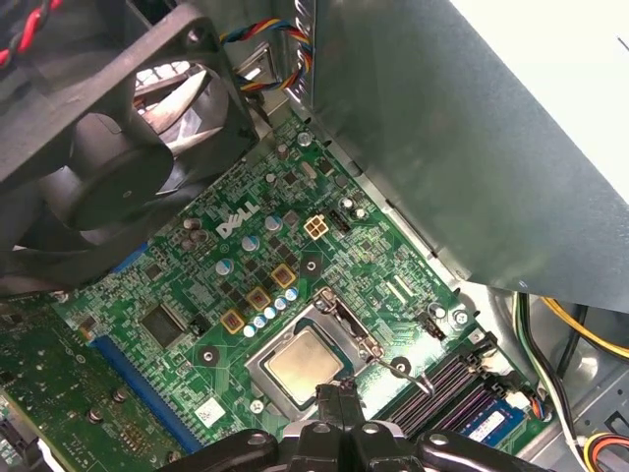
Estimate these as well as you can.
Q: Measure how far the spot at (x=315, y=255) and the spot at (x=5, y=253) are from each other. (in m) Answer in a sentence.
A: Between the spot at (x=315, y=255) and the spot at (x=5, y=253), the distance is 0.139 m.
Q: In this picture, how far from the camera is the spot at (x=315, y=255) (m)? Answer in a sentence.
A: Relative to the camera, the spot at (x=315, y=255) sits at a depth of 0.217 m.
Q: what depth is the spot at (x=298, y=248) at
(in m) Answer in a sentence.
A: The range from the camera to the spot at (x=298, y=248) is 0.216 m.
Q: Which one is closer up, the spot at (x=5, y=253) or the spot at (x=55, y=24)? Answer in a sentence.
A: Checking the spot at (x=5, y=253) against the spot at (x=55, y=24), the one with less depth is the spot at (x=55, y=24).
Q: distance the spot at (x=416, y=100) and the spot at (x=611, y=17)
(in m) Answer in a sentence.
A: The Euclidean distance from the spot at (x=416, y=100) to the spot at (x=611, y=17) measures 0.049 m.
Q: Tell me the distance from the viewpoint to the spot at (x=358, y=187). (in m) Answer in a sentence.
A: The picture puts the spot at (x=358, y=187) at a depth of 0.219 m.
Q: Estimate depth: the spot at (x=416, y=100). (in m) Answer in a sentence.
A: In this image, the depth of the spot at (x=416, y=100) is roughly 0.117 m.
